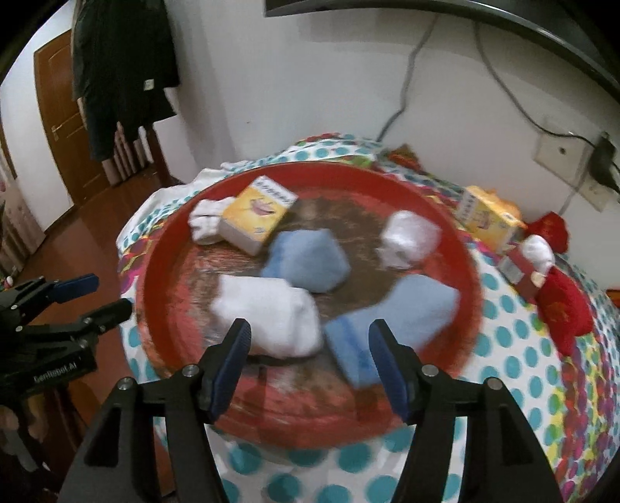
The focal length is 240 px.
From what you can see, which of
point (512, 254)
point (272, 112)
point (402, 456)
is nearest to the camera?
point (402, 456)

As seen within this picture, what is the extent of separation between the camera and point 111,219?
4.696 feet

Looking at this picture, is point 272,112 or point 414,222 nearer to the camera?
point 414,222

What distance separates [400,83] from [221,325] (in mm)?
448

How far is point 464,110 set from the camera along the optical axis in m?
0.27

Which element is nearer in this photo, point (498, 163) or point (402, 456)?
point (402, 456)

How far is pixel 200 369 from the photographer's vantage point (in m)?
0.07

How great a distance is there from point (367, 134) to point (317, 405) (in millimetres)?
469

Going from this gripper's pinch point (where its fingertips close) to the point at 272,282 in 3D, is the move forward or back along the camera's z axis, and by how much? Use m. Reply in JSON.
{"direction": "forward", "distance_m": 0.035}

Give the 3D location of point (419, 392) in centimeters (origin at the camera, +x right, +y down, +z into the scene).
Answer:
(3.7, 4.4, 6.6)

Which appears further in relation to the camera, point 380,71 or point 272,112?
point 272,112

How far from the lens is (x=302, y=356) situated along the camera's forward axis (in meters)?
0.16

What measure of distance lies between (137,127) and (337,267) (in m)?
0.85

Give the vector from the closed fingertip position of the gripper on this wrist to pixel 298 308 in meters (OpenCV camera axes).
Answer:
(-0.009, -0.005, 0.032)

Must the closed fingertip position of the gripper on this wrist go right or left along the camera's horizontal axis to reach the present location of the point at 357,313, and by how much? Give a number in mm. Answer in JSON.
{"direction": "right", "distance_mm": 34}

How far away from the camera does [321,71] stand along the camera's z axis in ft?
1.27

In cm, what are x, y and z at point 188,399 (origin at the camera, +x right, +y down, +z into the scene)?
(-3.7, 4.2, 5.8)

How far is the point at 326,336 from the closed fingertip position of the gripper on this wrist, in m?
0.06

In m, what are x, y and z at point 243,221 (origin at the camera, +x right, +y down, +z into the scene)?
(-0.064, -0.039, 0.220)

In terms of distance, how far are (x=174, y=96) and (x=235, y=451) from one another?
1348 mm

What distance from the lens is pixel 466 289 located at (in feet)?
0.58

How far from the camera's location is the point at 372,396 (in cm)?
14.7

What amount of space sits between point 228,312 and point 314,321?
2.47 inches

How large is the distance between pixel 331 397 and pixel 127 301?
0.560 ft

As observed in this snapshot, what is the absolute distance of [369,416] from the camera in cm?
13.1

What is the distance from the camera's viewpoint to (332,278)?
0.20m

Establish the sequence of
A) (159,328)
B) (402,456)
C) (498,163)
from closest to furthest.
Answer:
(402,456) < (159,328) < (498,163)
